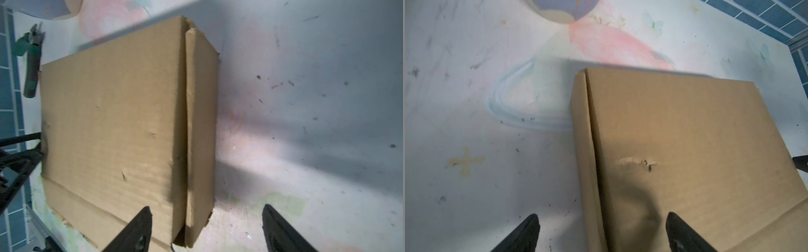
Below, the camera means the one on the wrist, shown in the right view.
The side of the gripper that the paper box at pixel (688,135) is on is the right.
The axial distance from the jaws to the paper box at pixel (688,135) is 0.063m.
